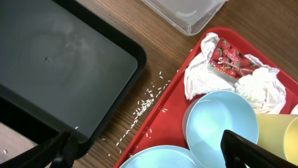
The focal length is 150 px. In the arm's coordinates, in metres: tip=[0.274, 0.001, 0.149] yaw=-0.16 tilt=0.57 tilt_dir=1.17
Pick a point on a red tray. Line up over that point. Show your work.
Red tray: pixel (167, 107)
Going straight down, the gripper lands at: (133, 112)
Gap right in the image ≈ 0.059 m
Gap up in the image ≈ 0.010 m
Image right, in the arm's axes = (cos(yaw), sin(yaw)) = (cos(-0.16), sin(-0.16)) = (0.987, -0.159)
Image up, in the arm's axes = (-sin(yaw), cos(yaw)) = (0.159, 0.987)
Move = gap right * image right + gap up * image up = 0.059 * (0.987, -0.159) + 0.010 * (0.159, 0.987) = (0.060, 0.000) m
Target = tip + move = (0.274, 0.001) + (0.060, 0.000) = (0.334, 0.001) m
Distance to move = sqrt(0.060^2 + 0.000^2) = 0.060 m
Lined up already (within 0.02 m)? 0.060 >= 0.02, so no
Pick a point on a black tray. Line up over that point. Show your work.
Black tray: pixel (61, 61)
Going straight down, the gripper lands at: (133, 112)
Gap right in the image ≈ -0.116 m
Gap up in the image ≈ 0.081 m
Image right, in the arm's axes = (cos(yaw), sin(yaw)) = (cos(-0.16), sin(-0.16)) = (0.987, -0.159)
Image up, in the arm's axes = (-sin(yaw), cos(yaw)) = (0.159, 0.987)
Move = gap right * image right + gap up * image up = -0.116 * (0.987, -0.159) + 0.081 * (0.159, 0.987) = (-0.102, 0.098) m
Target = tip + move = (0.274, 0.001) + (-0.102, 0.098) = (0.172, 0.099) m
Distance to move = sqrt((-0.102)^2 + 0.098^2) = 0.141 m
Lined up already (within 0.02 m)? 0.141 >= 0.02, so no
